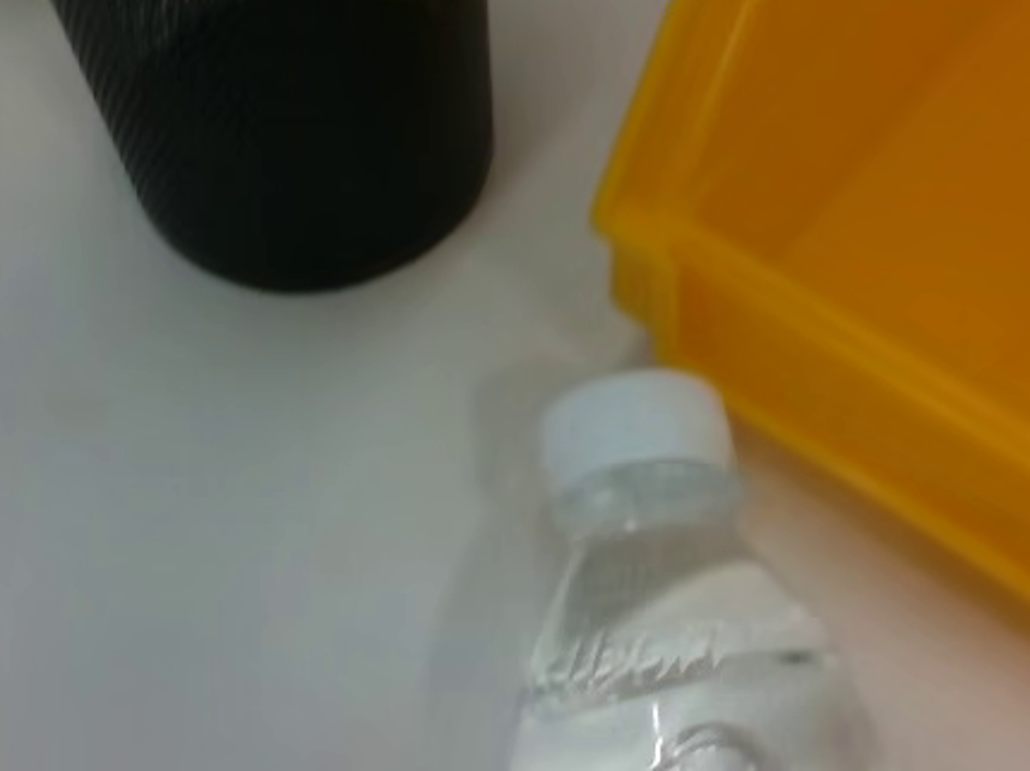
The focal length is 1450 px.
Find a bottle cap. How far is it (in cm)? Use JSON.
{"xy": [642, 414], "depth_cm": 23.6}
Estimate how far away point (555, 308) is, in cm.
29.5
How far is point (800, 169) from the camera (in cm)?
27.1
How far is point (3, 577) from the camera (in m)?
0.28
